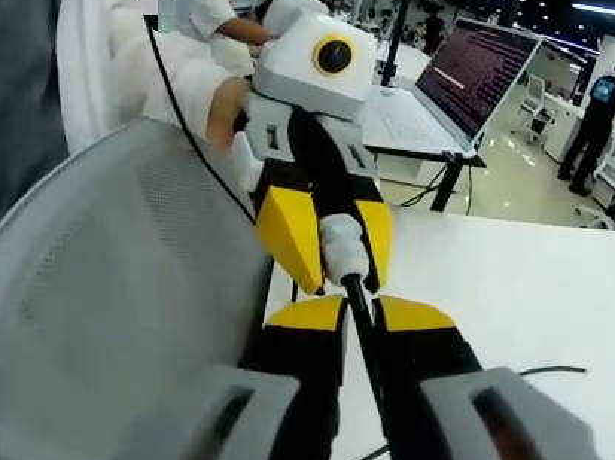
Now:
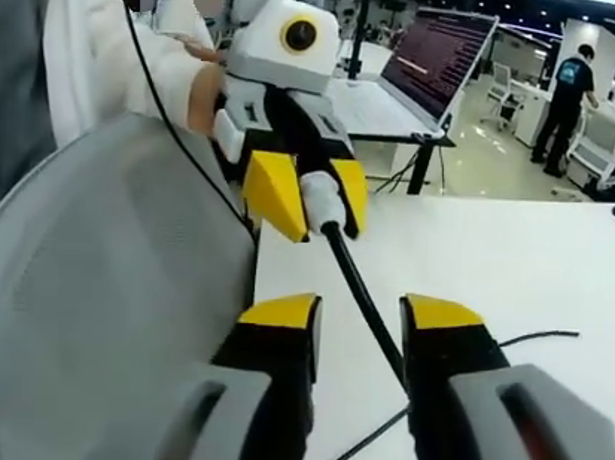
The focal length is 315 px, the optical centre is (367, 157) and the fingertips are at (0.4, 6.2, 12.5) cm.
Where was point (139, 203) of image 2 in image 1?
[154, 210]
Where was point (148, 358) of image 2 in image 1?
[156, 367]
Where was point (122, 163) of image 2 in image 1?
[138, 169]
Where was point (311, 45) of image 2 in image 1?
[345, 68]
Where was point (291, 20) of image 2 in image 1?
[325, 38]
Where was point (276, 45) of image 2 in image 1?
[307, 65]
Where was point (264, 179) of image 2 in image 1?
[279, 218]
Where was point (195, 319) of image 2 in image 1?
[207, 329]
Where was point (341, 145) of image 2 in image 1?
[369, 182]
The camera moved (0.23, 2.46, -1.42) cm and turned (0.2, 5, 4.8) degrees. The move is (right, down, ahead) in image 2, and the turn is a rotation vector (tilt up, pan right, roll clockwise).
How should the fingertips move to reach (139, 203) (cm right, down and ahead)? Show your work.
Same point in image 1: (154, 210)
Lens distortion: too large to triangulate
Depth ≈ 22.2 cm
Right of the camera ≈ -20.1 cm
Down from the camera ≈ 4.0 cm
Offset = (right, down, depth) − fingertips = (-20.1, 4.0, 22.2) − (0.4, 6.2, 12.5) = (-20.5, -2.2, 9.7) cm
Between the fingers? no
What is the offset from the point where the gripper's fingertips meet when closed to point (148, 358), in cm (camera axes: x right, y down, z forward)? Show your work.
Same point in image 1: (156, 367)
Lens distortion: too large to triangulate
Depth ≈ 16.8 cm
Right of the camera ≈ -17.8 cm
Down from the camera ≈ 16.2 cm
Offset = (right, down, depth) − fingertips = (-17.8, 16.2, 16.8) − (0.4, 6.2, 12.5) = (-18.2, 10.0, 4.3) cm
Between the fingers? no
